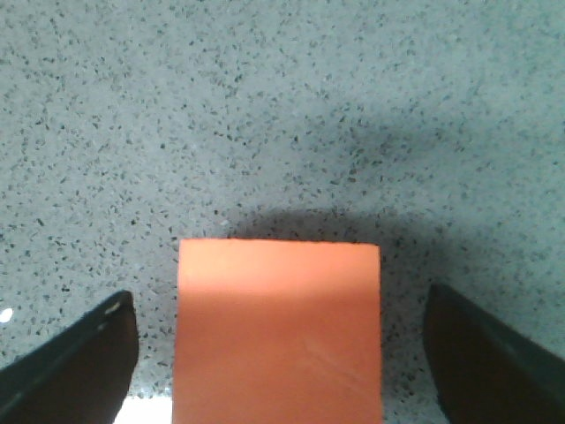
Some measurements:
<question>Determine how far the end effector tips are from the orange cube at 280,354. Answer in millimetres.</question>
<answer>13 millimetres</answer>
